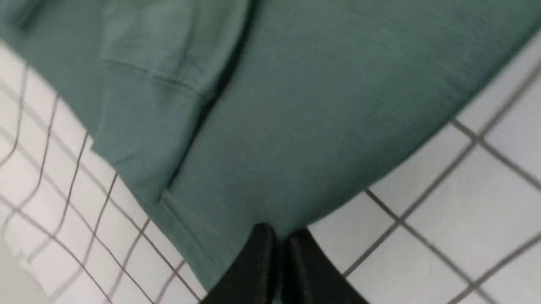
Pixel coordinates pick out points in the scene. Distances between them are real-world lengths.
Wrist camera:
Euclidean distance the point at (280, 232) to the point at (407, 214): 3.5 inches
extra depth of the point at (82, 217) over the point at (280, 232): 8.0 inches
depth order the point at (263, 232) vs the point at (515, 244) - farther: The point at (515, 244)
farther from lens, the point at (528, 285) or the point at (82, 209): The point at (82, 209)
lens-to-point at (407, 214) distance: 6.9 inches
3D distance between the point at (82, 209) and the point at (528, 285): 11.9 inches
